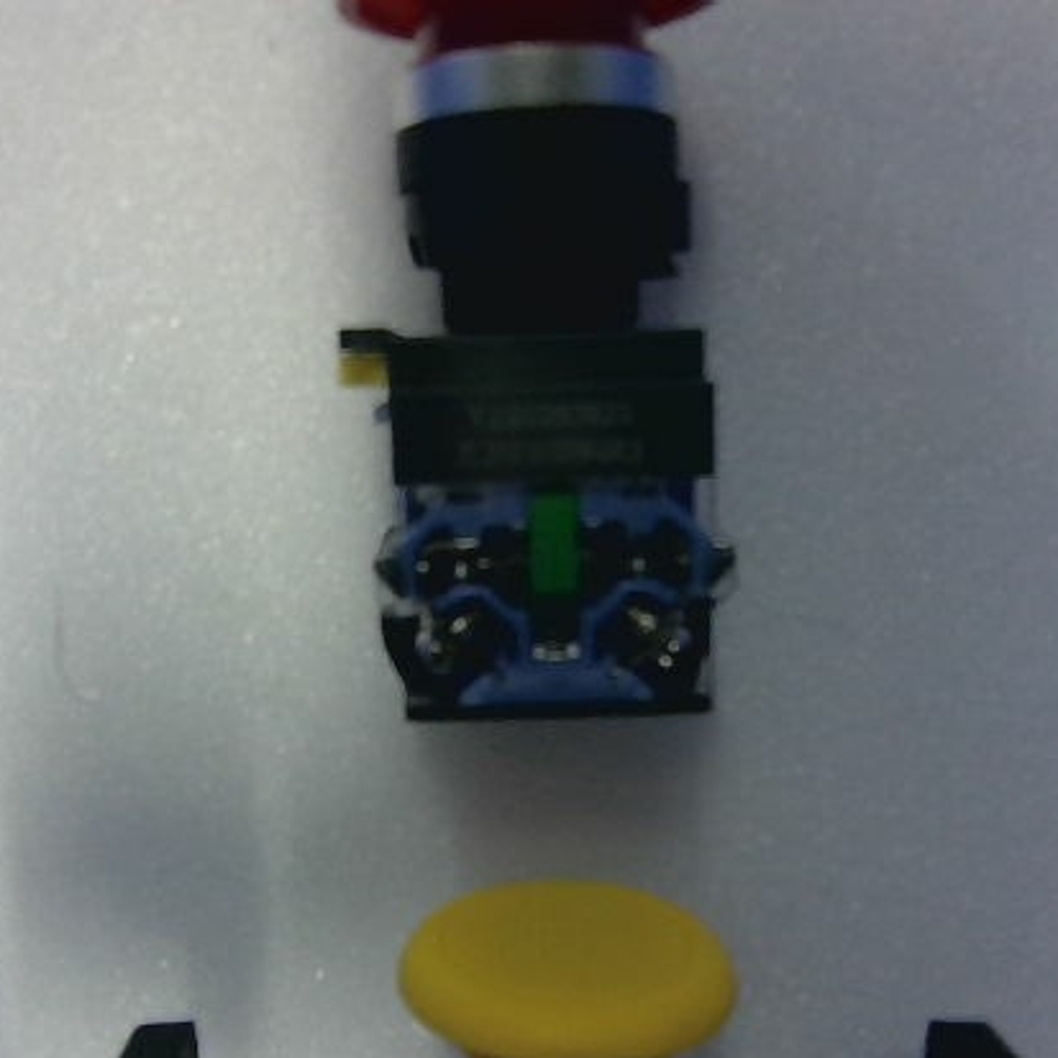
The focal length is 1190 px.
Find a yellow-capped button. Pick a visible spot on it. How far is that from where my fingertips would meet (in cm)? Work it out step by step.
Where the fingertips would meet: pixel (572, 1045), depth ≈ 16.0 cm
Yellow-capped button: pixel (552, 974), depth ≈ 13.7 cm
Ahead = object depth - fingertip depth = 13.7 - 16.0 = -2.3 cm
Right of the fingertips ≈ -0.4 cm
Down from the fingertips ≈ -1.7 cm
Straight-line distance = √(ahead² + right² + down²) = √((-2.3)² + (-0.4)² + (-1.7)²) = 2.9 cm
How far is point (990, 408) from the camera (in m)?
0.147
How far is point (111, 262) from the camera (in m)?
0.143
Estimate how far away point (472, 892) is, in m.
0.156
